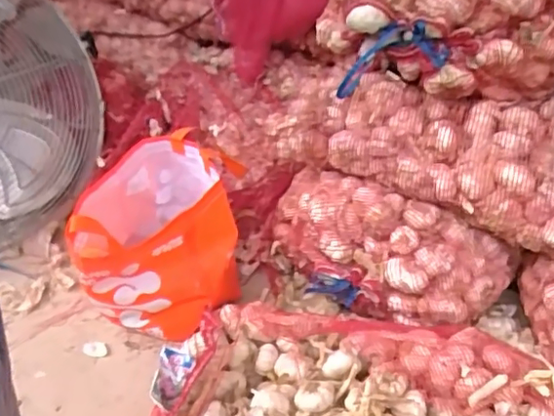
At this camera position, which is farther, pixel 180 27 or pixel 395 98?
pixel 180 27

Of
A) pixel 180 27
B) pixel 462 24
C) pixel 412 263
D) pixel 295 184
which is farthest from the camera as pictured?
pixel 180 27

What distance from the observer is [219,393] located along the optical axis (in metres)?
0.722

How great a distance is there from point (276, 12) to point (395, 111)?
0.412 metres

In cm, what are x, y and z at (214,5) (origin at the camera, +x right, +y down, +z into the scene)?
(-12.1, -39.0, 110.8)

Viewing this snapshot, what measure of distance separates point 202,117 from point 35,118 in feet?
1.019

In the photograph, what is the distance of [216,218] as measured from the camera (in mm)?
833

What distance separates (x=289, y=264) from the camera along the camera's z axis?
3.279 ft

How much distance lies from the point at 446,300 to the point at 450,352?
0.434 feet

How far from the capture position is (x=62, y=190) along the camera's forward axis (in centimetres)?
109.7

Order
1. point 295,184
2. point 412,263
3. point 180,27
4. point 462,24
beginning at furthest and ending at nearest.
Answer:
1. point 180,27
2. point 295,184
3. point 412,263
4. point 462,24

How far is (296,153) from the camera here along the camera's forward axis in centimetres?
87.2

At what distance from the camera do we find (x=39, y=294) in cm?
96.9

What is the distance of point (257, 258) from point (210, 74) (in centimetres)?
42.7

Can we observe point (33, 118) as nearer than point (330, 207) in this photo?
No

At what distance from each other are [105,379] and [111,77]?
585 millimetres

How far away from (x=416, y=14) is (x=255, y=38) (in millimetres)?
475

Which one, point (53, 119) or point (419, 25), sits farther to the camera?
point (53, 119)

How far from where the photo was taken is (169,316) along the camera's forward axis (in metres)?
0.879

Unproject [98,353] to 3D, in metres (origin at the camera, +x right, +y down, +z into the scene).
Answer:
(-0.278, 0.227, 0.887)

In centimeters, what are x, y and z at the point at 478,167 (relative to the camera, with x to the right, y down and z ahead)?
(26.8, -5.4, 74.9)

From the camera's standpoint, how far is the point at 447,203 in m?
0.790

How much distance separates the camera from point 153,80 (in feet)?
3.953
